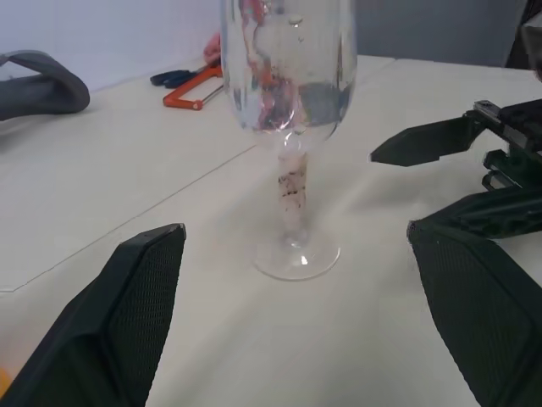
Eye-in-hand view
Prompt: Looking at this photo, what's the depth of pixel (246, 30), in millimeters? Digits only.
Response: 131

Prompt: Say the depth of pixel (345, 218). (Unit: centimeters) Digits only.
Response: 25.9

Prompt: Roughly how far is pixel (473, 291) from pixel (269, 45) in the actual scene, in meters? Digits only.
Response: 0.111

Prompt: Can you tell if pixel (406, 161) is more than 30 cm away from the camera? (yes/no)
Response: No

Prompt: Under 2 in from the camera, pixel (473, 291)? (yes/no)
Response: No

